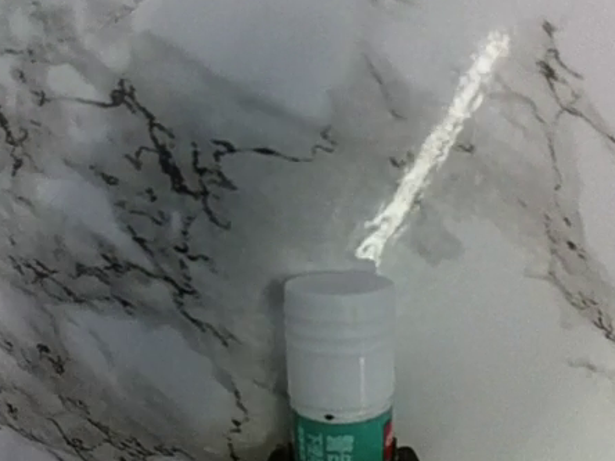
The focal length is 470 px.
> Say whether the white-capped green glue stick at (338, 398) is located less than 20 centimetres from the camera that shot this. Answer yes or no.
Yes.
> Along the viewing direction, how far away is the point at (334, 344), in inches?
3.0 inches.
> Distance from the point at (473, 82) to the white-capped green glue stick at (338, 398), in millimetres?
67 millimetres.
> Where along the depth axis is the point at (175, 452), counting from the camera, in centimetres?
9.5 centimetres.
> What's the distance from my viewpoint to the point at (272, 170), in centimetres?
9.0 centimetres.
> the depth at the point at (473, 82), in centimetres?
8.8 centimetres.
